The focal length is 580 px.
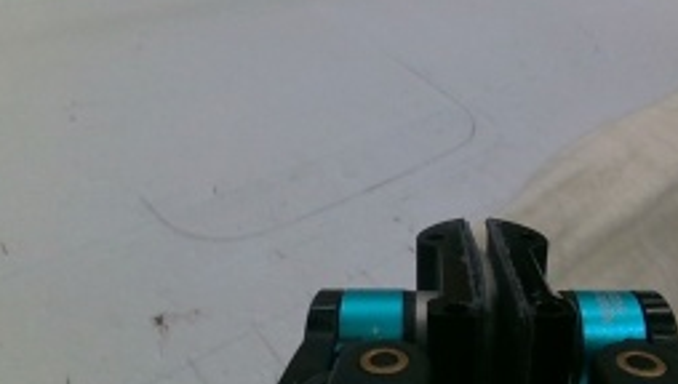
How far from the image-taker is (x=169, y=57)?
28.8 centimetres

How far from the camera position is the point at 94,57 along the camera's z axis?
0.934 feet

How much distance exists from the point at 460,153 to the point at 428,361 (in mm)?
183

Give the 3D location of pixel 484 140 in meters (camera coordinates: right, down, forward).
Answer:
(0.064, -0.023, 0.252)

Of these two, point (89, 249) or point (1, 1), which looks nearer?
point (89, 249)

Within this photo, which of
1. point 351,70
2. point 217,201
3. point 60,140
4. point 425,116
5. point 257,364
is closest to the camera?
point 257,364

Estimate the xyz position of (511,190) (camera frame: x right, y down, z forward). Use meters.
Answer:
(0.069, -0.001, 0.226)

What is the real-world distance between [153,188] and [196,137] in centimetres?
3.3

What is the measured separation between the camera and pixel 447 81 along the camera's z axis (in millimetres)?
289

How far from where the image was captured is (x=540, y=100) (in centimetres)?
28.2

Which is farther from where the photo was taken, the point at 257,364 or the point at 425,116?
the point at 425,116

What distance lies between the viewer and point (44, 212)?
205mm

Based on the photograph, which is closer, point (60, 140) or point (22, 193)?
point (22, 193)

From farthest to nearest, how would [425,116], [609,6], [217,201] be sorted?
[609,6] > [425,116] > [217,201]

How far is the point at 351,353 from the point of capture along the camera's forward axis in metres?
0.071

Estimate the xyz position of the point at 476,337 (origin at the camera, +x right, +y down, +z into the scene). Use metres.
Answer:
(0.019, 0.020, 0.075)

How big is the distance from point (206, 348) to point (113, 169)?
0.089m

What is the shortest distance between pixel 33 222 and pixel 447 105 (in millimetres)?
172

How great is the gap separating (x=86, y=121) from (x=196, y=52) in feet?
0.228

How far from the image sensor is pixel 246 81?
276 millimetres

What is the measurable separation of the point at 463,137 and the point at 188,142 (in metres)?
0.113

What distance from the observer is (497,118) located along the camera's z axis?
0.267 metres

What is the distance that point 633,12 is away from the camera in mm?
383
